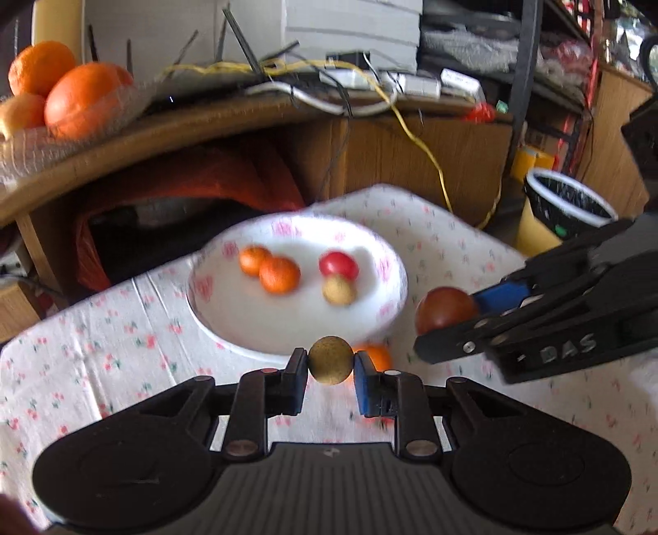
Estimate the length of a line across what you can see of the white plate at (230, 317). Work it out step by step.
Physical size: about 17.5 cm
Edges: (188, 301), (402, 263)
Apparent size = sqrt((402 - 188)^2 + (301 - 263)^2) = 217 px
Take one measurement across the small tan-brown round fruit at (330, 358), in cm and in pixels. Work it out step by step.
Physical size: about 2.3 cm
Edges: (330, 336), (330, 384)
Apparent size = 384 - 336 = 48 px
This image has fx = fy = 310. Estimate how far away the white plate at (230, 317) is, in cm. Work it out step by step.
Distance from the camera = focal length * physical size / apparent size = 310 * 17.5 / 217 = 25.0 cm
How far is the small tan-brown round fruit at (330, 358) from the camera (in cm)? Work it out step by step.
Distance from the camera = focal length * physical size / apparent size = 310 * 2.3 / 48 = 14.9 cm
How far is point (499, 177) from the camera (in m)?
0.584
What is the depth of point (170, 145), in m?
0.244
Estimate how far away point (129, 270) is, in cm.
31.9
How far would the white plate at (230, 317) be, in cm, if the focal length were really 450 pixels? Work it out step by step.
Distance from the camera = focal length * physical size / apparent size = 450 * 17.5 / 217 = 36.3 cm
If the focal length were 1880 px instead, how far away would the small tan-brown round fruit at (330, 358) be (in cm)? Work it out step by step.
Distance from the camera = focal length * physical size / apparent size = 1880 * 2.3 / 48 = 90.1 cm
